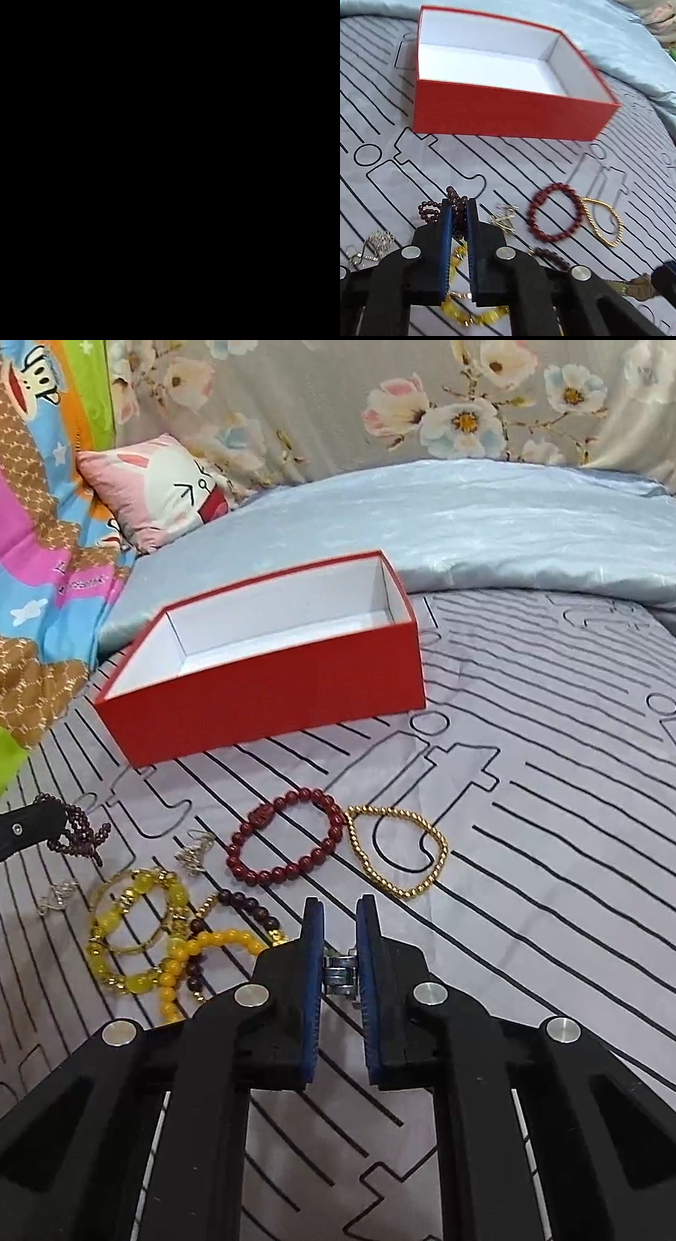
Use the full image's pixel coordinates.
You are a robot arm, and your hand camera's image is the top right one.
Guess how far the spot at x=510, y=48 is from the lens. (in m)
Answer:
Approximately 0.354 meters.
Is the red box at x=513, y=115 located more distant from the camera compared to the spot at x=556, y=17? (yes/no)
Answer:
no
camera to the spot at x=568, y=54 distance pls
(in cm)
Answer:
Depth: 34.7 centimeters.
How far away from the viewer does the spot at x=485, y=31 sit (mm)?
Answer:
Somewhere near 319 millimeters.
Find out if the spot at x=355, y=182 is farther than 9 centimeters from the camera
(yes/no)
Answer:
yes
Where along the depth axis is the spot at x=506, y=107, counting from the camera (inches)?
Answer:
The spot at x=506, y=107 sits about 8.6 inches away.
